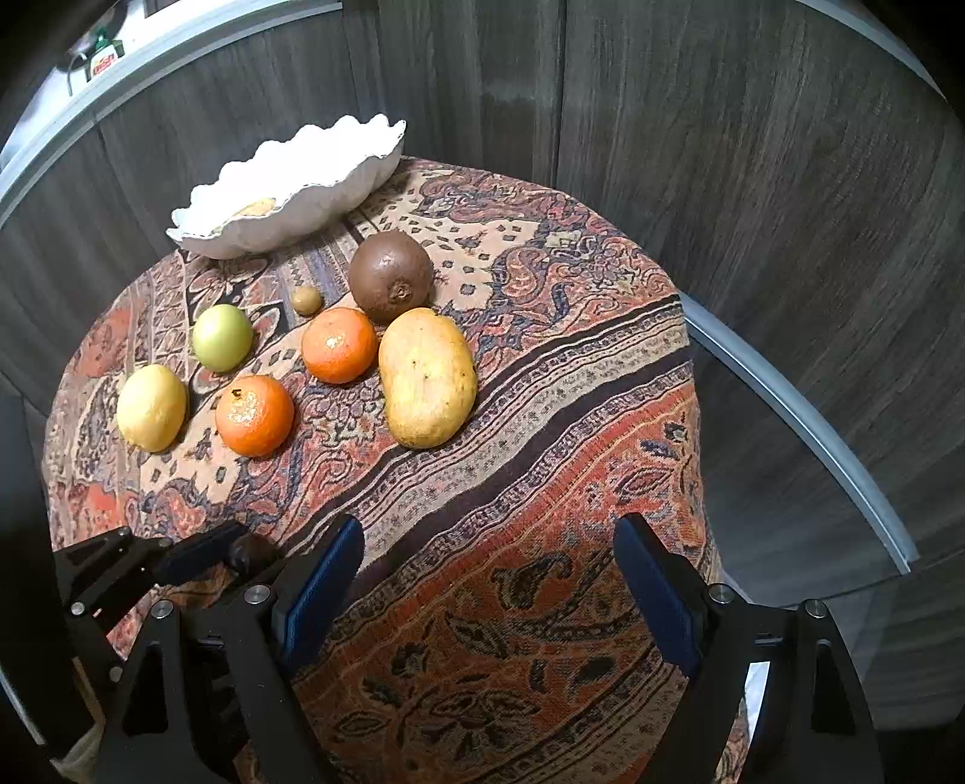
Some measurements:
1. Would the green apple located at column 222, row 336 appear on the right or left if this photo were shown mirrored?
Right.
2. Which way would you flick the green apple, right or left from the camera's view, to shrink its gap to the oblong tan fruit located at column 427, row 371?
Right.
